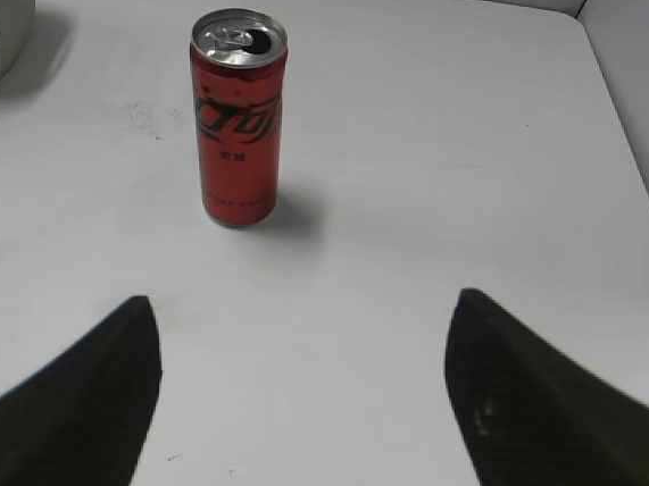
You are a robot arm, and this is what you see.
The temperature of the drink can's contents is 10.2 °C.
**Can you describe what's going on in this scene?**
An opened red drink can with black lettering stands on a pale, mostly empty surface. Two dark, blurry gripper fingers reach in from the bottom corners, and part of a rounded grayish object shows at the top left corner.

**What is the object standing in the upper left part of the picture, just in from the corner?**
A red drink can

**If you measured straight from the red can at pixel (238, 117) to point (327, 265) with a ruler, what would you get? Report lengths in centimetres.**
Approximately 12.3 centimeters

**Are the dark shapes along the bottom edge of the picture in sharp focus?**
No, the dark shapes at the bottom are blurry and out of focus.

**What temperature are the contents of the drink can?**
10.2 °C

